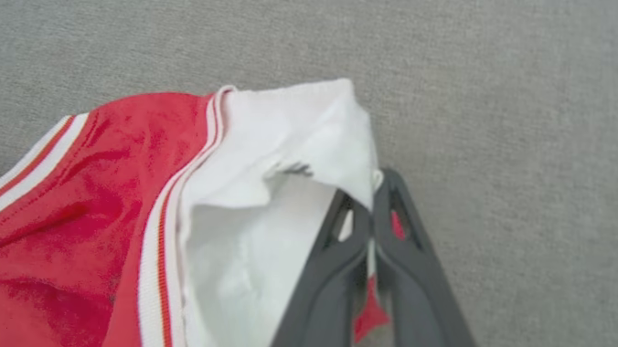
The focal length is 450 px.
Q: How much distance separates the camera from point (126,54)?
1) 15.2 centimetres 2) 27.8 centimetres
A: 2
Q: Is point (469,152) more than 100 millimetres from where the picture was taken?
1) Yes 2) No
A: 1
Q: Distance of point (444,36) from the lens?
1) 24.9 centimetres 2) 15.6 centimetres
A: 1
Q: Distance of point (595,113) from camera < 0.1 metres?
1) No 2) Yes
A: 1
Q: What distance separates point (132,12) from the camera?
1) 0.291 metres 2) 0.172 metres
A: 1
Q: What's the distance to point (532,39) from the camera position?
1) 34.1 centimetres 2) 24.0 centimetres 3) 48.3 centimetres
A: 2
